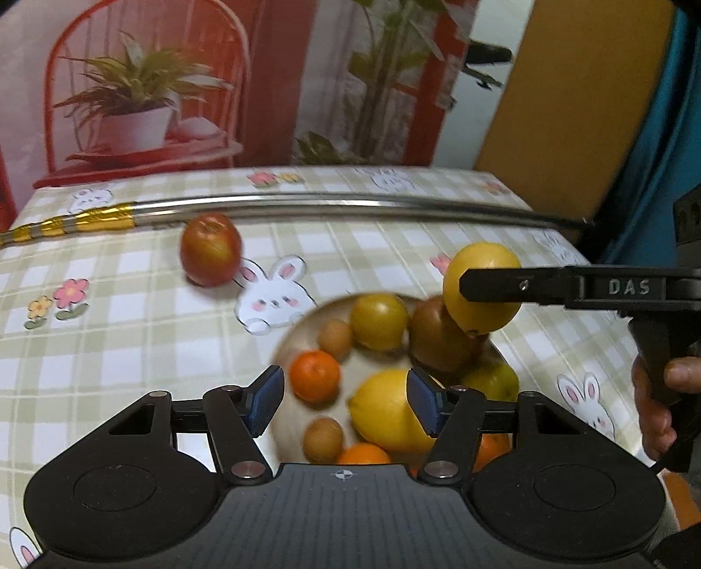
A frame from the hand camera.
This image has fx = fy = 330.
Camera distance of the surface at (x=468, y=122)? Answer in a sentence. -> From the lens, the surface at (x=468, y=122) is about 107.7cm away.
Tell me the distance from the viewpoint to the surface at (x=245, y=89). Answer in a sentence. -> The estimated depth of the surface at (x=245, y=89) from the camera is 51.8cm.
How far do you reckon the surface at (x=334, y=456) is from the surface at (x=151, y=328)? Answer in a sentence. -> In the real scene, the surface at (x=334, y=456) and the surface at (x=151, y=328) are separated by 17.9cm, point to point.
Looking at this photo, is the surface at (x=132, y=120) or the surface at (x=334, y=456) farther from where the picture was taken? Answer in a sentence. -> In this photo, of the surface at (x=132, y=120) and the surface at (x=334, y=456), the more distant one is the surface at (x=132, y=120).
What distance is the surface at (x=151, y=328) from the camera at? Answer in a sentence. -> Seen from the camera, the surface at (x=151, y=328) lies at a depth of 23.8cm.
Say the depth of the surface at (x=405, y=82). Answer in a sentence. -> Judging by eye, the surface at (x=405, y=82) is 62.3cm from the camera.
the depth at the surface at (x=526, y=135)? Answer in a sentence. -> The depth of the surface at (x=526, y=135) is 57.7cm.
What is the direct line distance between the surface at (x=526, y=135) and the surface at (x=468, y=122)? Answer in a sentence. -> The vector from the surface at (x=526, y=135) to the surface at (x=468, y=122) has a length of 59.7cm.
